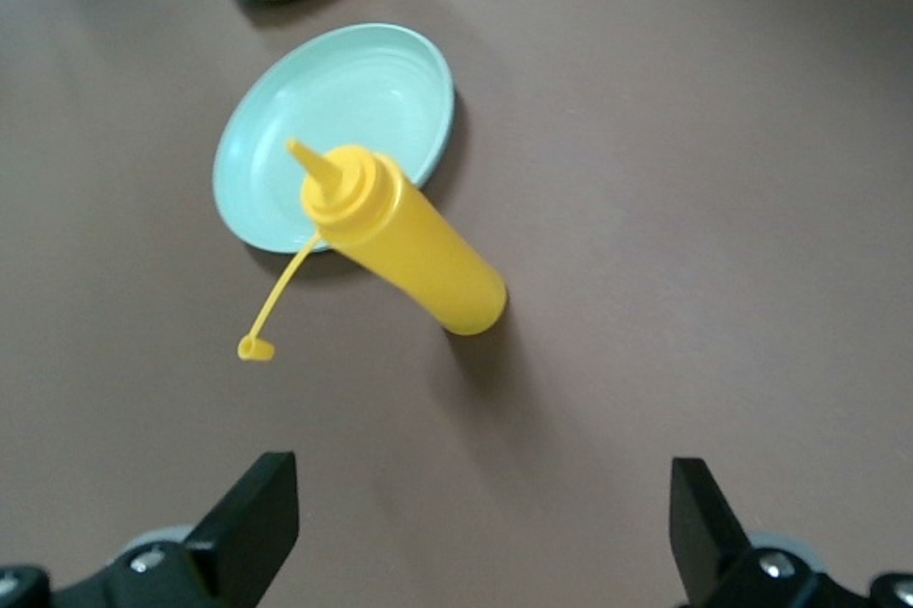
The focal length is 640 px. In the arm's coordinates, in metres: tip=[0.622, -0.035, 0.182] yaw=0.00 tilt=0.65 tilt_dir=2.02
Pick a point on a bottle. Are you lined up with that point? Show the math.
Bottle: pixel (360, 201)
Going straight down, the gripper lands at: (620, 507)
Error right in the image ≈ -0.076 m
Error up in the image ≈ 0.115 m
Image right, in the arm's axes = (cos(yaw), sin(yaw)) = (cos(0.00), sin(0.00)) = (1.000, 0.000)
Image up, in the arm's axes = (-sin(yaw), cos(yaw)) = (0.000, 1.000)
Move = error right * image right + error up * image up = -0.076 * (1.000, 0.000) + 0.115 * (0.000, 1.000) = (-0.076, 0.115) m
Target = tip + move = (0.622, -0.035) + (-0.076, 0.115) = (0.546, 0.080) m
Distance to move = sqrt((-0.076)^2 + 0.115^2) = 0.138 m
Lined up (within 0.02 m)? 0.138 >= 0.02, so no
